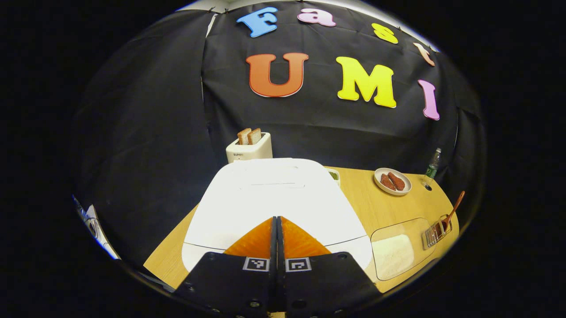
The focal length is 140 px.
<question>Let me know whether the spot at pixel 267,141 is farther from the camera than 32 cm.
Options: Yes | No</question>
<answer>Yes</answer>
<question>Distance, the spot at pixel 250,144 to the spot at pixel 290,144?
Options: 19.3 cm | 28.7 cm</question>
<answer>28.7 cm</answer>
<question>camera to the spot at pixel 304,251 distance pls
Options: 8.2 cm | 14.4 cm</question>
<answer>8.2 cm</answer>
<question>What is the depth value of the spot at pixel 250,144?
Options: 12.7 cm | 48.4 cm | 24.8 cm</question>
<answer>48.4 cm</answer>
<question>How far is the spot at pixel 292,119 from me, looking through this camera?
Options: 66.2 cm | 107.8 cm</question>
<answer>66.2 cm</answer>
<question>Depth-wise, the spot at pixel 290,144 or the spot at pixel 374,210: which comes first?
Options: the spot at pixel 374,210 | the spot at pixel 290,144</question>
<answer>the spot at pixel 374,210</answer>
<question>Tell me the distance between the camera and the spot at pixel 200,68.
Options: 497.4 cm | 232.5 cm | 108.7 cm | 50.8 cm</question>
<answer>50.8 cm</answer>
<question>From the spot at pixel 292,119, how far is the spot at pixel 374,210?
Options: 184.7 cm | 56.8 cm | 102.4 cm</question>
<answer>56.8 cm</answer>
